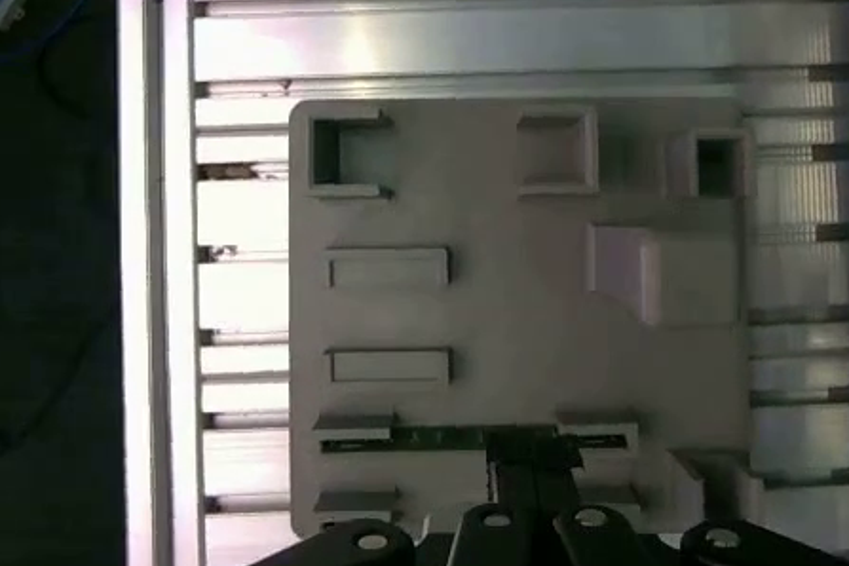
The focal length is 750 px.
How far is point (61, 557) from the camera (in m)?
1.152
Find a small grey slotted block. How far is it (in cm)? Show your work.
Location: (673, 278)
Opposite edges: (660, 327), (665, 231)
Size in pixels = √((665 - 660)² + (327 - 231)²) = 96 px
Physical size ≈ 2.8 cm
Depth = focal length · physical size / size in pixels = 750 · 2.8 / 96 = 21.9 cm
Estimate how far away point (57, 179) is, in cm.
116.5
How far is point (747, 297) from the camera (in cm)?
36.6
